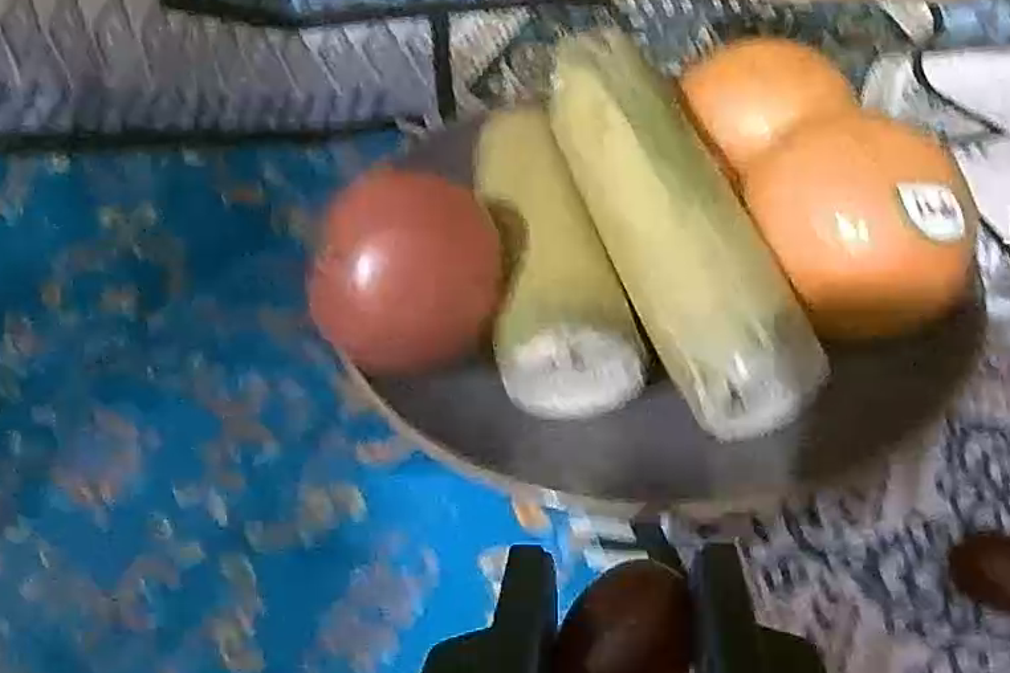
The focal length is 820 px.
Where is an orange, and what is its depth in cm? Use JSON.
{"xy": [864, 211], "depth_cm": 19.1}
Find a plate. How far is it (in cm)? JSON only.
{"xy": [643, 456], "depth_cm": 19.4}
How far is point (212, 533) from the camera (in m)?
0.183
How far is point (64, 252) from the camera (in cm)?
19.6
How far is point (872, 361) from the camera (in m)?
0.218
